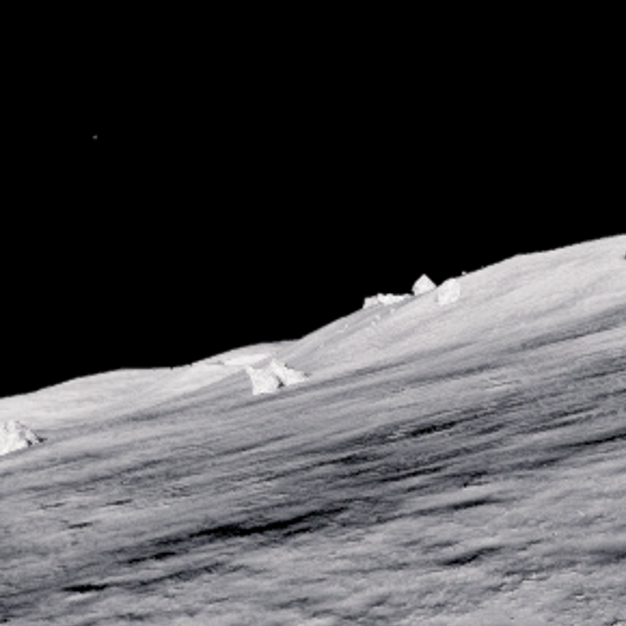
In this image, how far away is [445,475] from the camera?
14818mm

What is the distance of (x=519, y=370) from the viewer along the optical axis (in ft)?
113

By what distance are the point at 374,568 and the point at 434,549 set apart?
3.12ft

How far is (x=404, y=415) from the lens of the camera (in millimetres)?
28649

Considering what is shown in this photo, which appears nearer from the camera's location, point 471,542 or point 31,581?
point 471,542

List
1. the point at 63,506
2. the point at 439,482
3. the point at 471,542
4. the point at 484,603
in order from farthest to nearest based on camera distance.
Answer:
the point at 63,506 → the point at 439,482 → the point at 471,542 → the point at 484,603

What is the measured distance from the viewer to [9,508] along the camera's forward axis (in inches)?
1248

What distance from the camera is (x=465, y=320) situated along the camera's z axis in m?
75.9

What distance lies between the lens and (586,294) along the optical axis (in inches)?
2713

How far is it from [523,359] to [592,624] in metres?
34.0

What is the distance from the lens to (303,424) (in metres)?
36.3

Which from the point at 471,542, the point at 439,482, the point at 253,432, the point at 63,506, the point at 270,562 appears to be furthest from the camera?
the point at 253,432

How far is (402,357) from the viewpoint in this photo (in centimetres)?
6760

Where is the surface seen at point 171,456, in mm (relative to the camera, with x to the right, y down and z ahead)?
(-7285, 7858, 37384)

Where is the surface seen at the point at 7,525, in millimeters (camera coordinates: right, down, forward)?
(-10914, 7903, 26093)

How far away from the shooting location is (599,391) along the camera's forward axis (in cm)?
2100

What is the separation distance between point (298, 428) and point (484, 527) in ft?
81.6

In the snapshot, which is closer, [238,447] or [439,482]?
[439,482]

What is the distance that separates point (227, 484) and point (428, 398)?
13538 mm

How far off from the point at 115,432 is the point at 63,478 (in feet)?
79.2

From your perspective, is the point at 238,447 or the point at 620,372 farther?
the point at 238,447

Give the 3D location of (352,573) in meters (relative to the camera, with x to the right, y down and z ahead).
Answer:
(0.63, 3.89, 9.95)

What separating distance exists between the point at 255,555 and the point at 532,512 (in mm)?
5094
